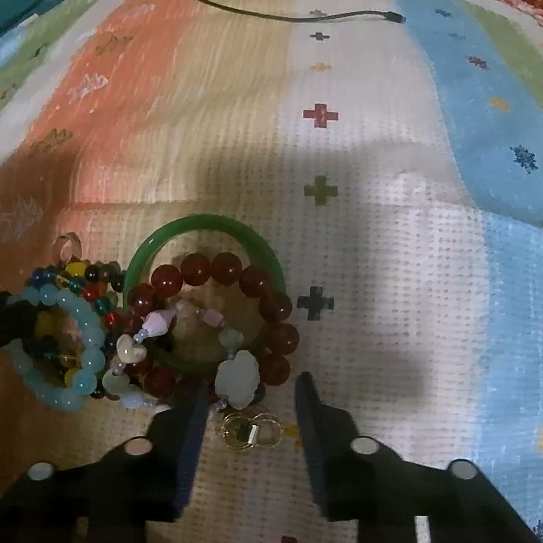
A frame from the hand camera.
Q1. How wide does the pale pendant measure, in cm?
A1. 1.7

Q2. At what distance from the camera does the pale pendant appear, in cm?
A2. 12.6

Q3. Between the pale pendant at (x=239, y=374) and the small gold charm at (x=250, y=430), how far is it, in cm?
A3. 2.7

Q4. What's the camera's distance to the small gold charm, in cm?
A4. 13.3

